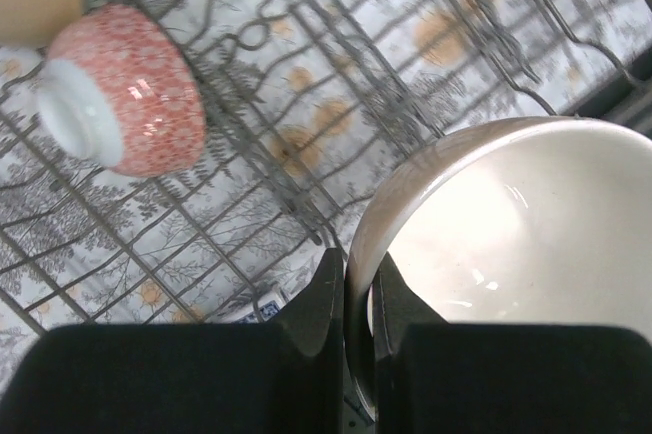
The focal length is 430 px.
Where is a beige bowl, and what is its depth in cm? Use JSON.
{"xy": [534, 223], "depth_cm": 17.6}
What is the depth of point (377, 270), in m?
0.11
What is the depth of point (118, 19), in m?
0.25
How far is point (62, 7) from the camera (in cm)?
26.4
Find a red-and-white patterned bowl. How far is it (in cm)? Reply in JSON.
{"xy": [119, 98], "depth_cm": 24.4}
